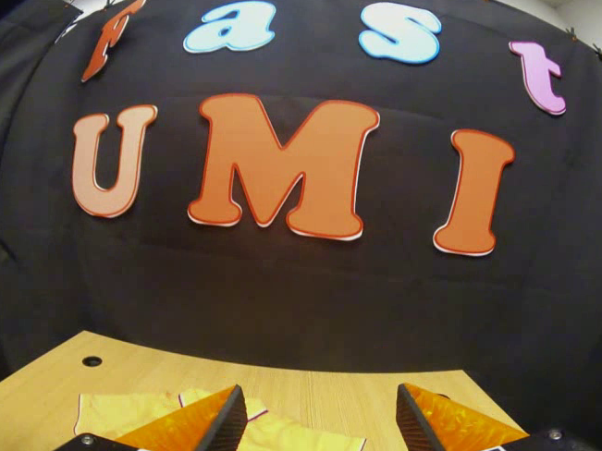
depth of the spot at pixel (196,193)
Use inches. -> I'd say 23.2 inches.
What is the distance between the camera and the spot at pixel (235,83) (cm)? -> About 56.8 centimeters from the camera.
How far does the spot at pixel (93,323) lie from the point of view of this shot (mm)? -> Close to 644 millimeters.
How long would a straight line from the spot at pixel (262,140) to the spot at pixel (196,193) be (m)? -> Roughly 0.181 meters in a straight line.
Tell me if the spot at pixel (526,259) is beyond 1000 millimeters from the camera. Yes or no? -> no
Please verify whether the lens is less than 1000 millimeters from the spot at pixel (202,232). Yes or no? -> yes
